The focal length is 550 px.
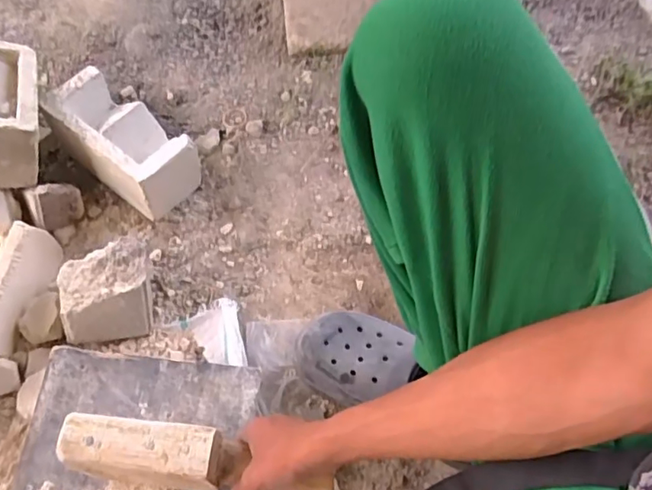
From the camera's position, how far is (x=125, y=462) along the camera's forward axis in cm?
46.6

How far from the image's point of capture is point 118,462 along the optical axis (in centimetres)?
46.6

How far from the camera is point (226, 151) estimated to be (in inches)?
32.81

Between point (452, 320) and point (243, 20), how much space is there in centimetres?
74.5

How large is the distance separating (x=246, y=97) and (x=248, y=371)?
0.46 meters

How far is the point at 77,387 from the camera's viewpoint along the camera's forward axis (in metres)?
0.59

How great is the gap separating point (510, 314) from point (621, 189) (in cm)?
10.5

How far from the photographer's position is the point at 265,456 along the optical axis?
475 mm

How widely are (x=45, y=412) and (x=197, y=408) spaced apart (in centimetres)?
16.3

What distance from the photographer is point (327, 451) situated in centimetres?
44.0

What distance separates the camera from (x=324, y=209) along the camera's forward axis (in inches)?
31.69

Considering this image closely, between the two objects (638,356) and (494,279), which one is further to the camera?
(494,279)

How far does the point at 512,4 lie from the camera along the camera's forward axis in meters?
0.34

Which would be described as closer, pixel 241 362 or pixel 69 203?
pixel 241 362

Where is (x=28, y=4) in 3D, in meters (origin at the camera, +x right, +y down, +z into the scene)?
(-0.506, -0.402, 0.959)

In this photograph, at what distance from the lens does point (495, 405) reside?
356mm

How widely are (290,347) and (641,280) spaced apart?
1.414ft

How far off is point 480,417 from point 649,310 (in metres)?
0.12

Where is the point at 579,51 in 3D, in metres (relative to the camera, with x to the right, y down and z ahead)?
(0.401, -0.299, 0.918)

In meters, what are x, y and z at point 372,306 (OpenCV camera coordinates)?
(0.062, 0.086, 0.735)

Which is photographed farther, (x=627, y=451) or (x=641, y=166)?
(x=641, y=166)

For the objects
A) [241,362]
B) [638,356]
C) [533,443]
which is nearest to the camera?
[638,356]

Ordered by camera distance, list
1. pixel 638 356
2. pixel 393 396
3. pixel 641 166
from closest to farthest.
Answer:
1. pixel 638 356
2. pixel 393 396
3. pixel 641 166
